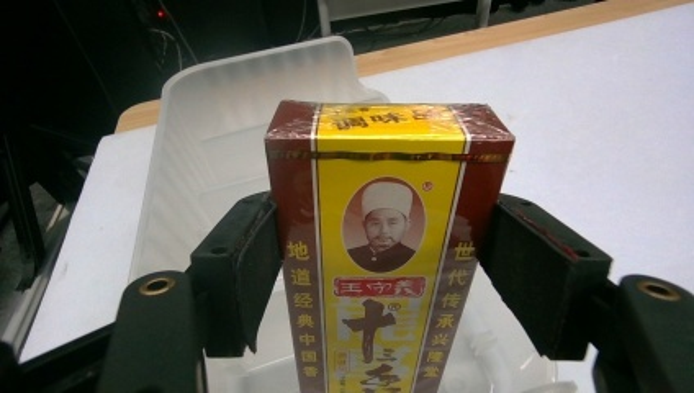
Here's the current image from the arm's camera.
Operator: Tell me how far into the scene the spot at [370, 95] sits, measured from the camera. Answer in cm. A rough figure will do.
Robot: 26cm
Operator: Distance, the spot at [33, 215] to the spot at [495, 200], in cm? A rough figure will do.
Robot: 133cm
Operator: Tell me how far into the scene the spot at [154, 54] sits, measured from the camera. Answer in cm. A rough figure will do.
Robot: 138cm
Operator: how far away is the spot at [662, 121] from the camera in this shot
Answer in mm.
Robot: 291mm
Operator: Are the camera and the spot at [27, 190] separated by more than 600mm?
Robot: Yep
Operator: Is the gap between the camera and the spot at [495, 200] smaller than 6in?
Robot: Yep
